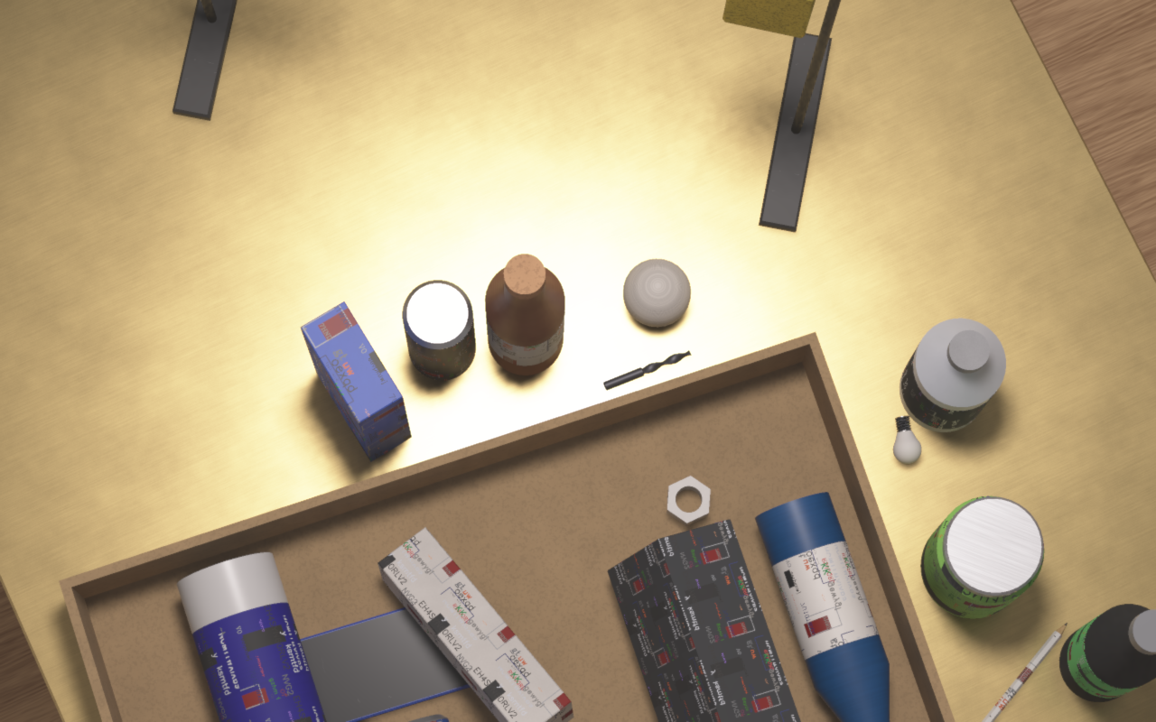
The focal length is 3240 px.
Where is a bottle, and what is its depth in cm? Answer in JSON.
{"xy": [952, 374], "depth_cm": 239.8}
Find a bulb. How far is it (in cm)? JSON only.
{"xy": [906, 442], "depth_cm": 250.4}
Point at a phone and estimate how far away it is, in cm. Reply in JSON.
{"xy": [377, 667], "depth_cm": 247.6}
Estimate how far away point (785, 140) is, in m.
2.558
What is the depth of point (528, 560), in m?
2.501
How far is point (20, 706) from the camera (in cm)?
315.8
